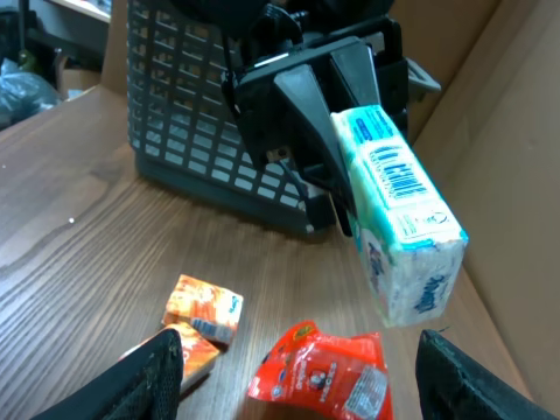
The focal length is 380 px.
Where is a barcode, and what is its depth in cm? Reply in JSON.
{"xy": [391, 159], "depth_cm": 12.9}
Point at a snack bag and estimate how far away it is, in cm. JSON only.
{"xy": [321, 373], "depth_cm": 33.6}
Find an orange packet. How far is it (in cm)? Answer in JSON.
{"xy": [200, 350], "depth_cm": 33.4}
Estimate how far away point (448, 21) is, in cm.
75.0
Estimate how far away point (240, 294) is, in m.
0.450
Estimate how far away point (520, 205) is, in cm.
62.4
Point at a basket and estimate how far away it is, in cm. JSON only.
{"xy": [183, 135], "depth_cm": 52.8}
